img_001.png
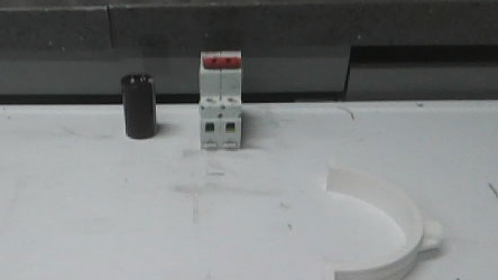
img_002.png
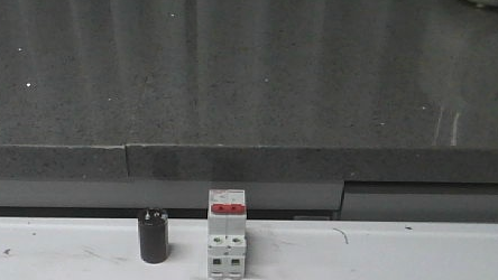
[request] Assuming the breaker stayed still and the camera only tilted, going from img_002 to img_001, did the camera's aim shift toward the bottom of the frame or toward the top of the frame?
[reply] Toward the bottom of the frame.
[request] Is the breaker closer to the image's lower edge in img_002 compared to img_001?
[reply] Yes.
